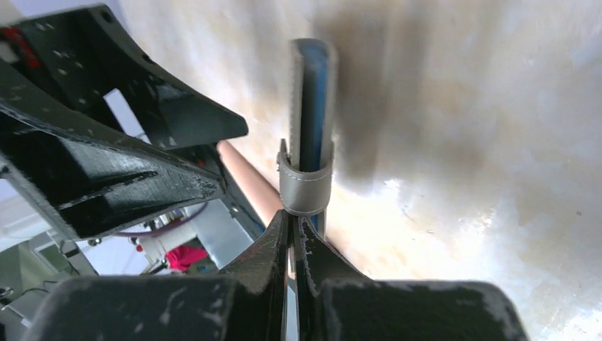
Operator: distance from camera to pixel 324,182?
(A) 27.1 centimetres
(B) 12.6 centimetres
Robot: (B)
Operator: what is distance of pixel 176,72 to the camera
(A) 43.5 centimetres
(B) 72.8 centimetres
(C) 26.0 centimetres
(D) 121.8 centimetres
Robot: (A)
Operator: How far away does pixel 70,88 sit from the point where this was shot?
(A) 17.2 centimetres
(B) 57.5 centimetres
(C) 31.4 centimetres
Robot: (A)
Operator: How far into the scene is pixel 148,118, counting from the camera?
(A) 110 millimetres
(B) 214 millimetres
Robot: (B)
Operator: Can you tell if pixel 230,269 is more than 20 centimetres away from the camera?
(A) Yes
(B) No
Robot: (B)
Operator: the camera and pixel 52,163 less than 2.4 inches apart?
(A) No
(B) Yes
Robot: (A)
